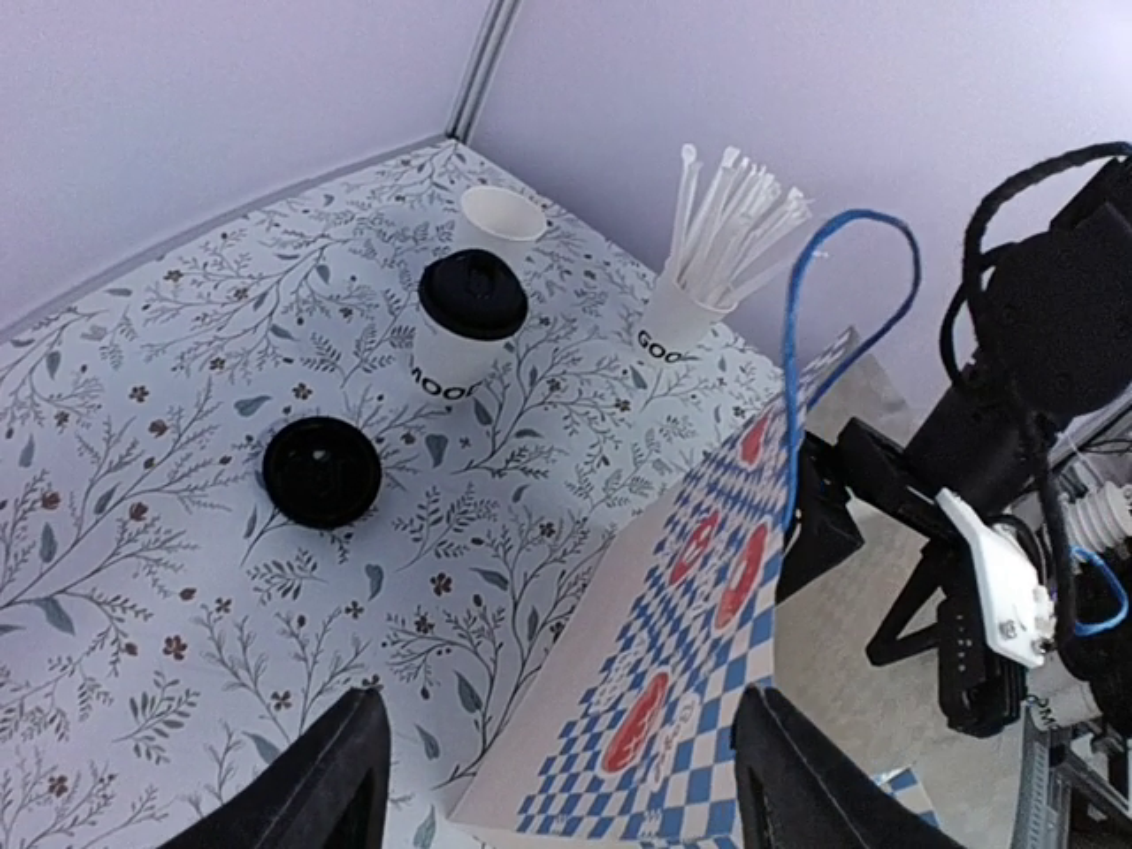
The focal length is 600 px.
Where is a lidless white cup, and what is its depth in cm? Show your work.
Pixel: (674, 322)
Opposite edges: (648, 305), (699, 339)
Apparent size = √((699 - 648)² + (339 - 305)²) = 61 px
Actual size ≈ 6.6 cm
Distance = focal length · actual size / apparent size = 600 · 6.6 / 61 = 64.9 cm
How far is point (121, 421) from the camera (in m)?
0.39
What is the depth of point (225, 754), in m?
0.29
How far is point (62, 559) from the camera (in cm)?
31.1
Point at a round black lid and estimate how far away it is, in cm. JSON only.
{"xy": [321, 460], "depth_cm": 43.8}
